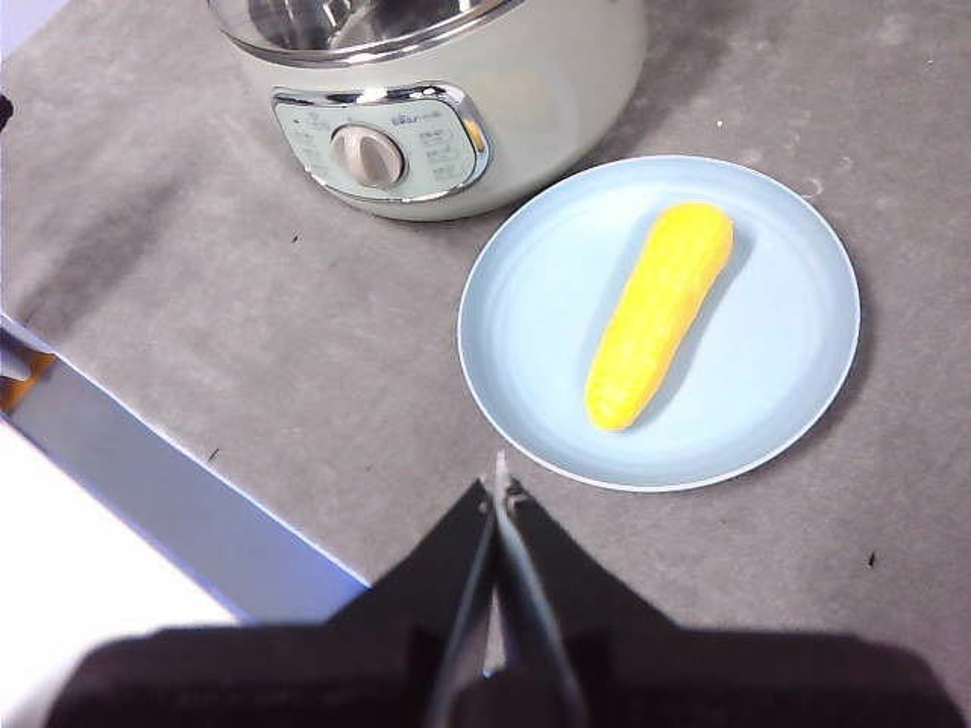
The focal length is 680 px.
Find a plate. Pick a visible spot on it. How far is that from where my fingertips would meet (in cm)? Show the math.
Where the fingertips would meet: at (496, 493), depth ≈ 13.4 cm
Plate: at (760, 367), depth ≈ 33.9 cm
Forward = object depth - fingertip depth = 33.9 - 13.4 = 20.5 cm
Right of the fingertips ≈ 13.0 cm
Down from the fingertips ≈ -2.3 cm
Total distance = √(forward² + right² + down²) = √(20.5² + 13.0² + (-2.3)²) = 24.4 cm
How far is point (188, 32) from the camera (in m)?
0.634
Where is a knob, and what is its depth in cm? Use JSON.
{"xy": [366, 152], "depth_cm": 36.8}
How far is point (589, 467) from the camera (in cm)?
32.7
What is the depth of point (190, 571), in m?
0.379
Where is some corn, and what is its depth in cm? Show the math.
Pixel: (686, 251)
Edges: (599, 424), (709, 203)
Apparent span = √((709 - 599)² + (424 - 203)²) = 247 px
Real span ≈ 12.9 cm
Distance from the camera = focal length · real span / apparent span = 680 · 12.9 / 247 = 35.5 cm
